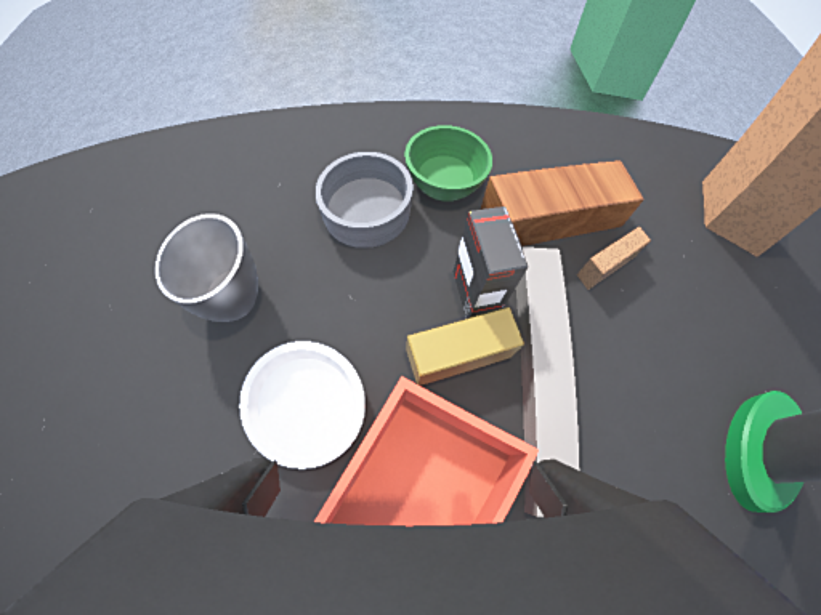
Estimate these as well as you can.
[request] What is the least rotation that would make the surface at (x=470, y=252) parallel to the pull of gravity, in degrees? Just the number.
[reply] 0
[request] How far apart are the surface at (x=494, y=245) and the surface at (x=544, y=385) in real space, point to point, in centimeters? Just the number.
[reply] 8
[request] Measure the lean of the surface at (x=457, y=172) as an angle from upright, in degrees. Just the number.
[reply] 90
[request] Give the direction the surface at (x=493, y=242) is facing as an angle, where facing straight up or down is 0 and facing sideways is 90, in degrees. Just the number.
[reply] 0
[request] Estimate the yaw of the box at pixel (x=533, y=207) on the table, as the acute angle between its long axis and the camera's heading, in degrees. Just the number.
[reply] 72
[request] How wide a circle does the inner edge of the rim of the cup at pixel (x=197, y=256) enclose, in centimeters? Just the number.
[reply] 5
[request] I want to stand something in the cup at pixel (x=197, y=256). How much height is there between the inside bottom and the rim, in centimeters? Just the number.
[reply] 5
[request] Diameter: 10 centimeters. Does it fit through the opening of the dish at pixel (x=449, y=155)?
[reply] No.
